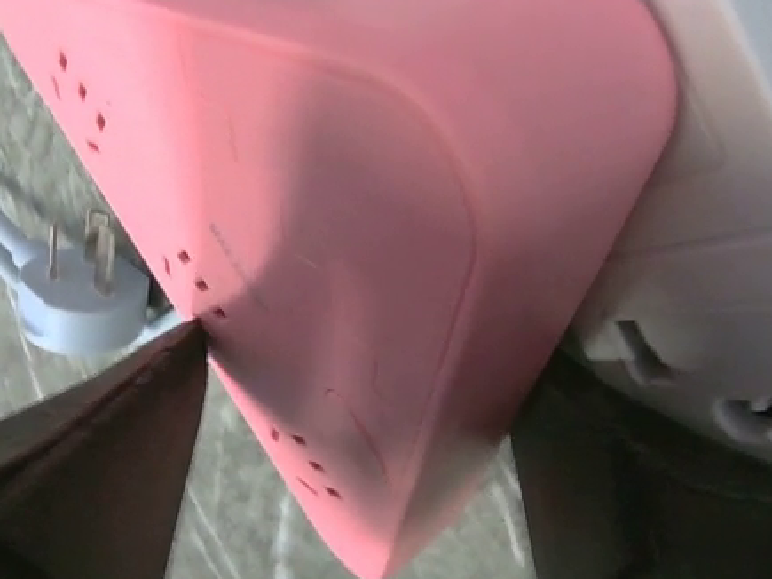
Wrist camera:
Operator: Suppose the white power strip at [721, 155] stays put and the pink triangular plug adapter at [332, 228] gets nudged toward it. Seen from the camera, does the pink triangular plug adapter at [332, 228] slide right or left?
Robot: right
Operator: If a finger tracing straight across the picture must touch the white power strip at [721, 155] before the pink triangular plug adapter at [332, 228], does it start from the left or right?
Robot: right
